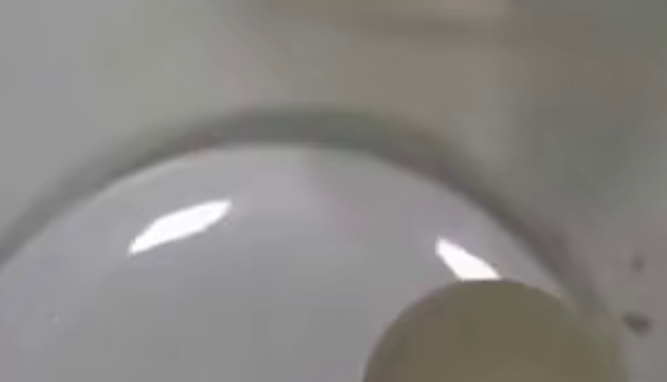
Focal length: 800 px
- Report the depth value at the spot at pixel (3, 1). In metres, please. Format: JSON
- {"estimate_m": 0.395}
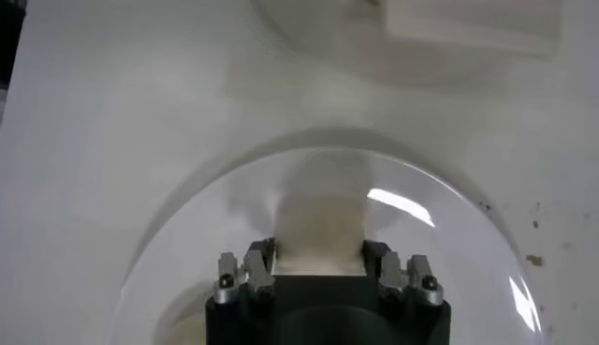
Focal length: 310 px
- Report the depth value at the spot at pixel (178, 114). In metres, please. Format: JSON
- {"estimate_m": 0.254}
